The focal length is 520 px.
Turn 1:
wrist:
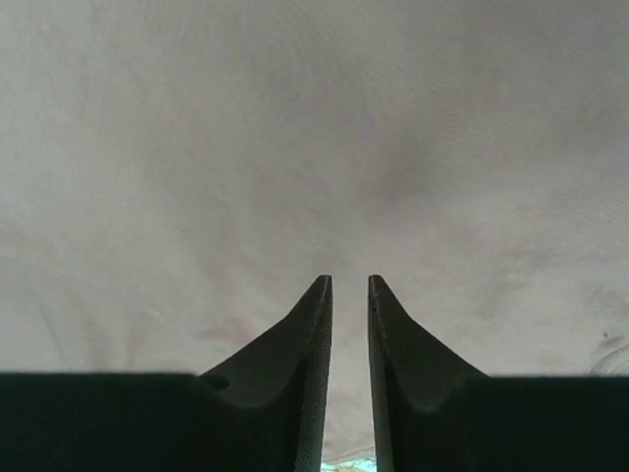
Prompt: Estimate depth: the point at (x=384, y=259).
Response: about 19.3cm

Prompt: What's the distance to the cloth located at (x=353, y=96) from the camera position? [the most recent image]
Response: about 15.4cm

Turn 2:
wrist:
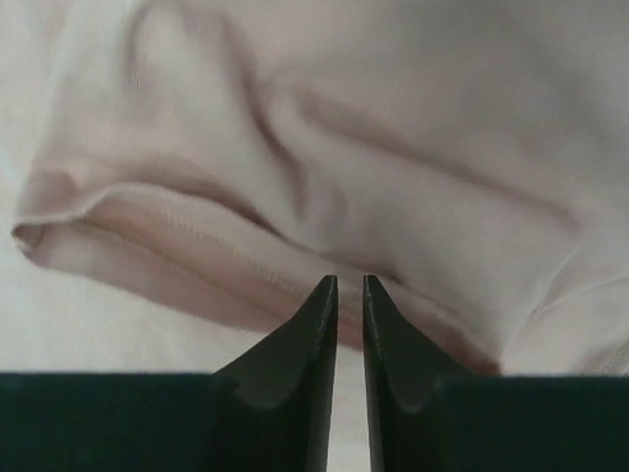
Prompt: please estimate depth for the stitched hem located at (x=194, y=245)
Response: about 17.1cm

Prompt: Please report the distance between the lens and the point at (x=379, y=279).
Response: about 15.7cm

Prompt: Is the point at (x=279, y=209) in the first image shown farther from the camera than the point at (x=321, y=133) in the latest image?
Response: yes

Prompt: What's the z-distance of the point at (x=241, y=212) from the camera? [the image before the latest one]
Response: about 19.5cm

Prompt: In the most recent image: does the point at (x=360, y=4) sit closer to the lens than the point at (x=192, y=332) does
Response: yes

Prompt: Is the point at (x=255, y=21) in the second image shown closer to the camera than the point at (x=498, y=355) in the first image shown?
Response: yes

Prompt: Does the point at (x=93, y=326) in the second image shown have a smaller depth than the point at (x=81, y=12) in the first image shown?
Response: no

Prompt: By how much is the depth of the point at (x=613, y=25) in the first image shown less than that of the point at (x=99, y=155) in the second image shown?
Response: 3.9cm

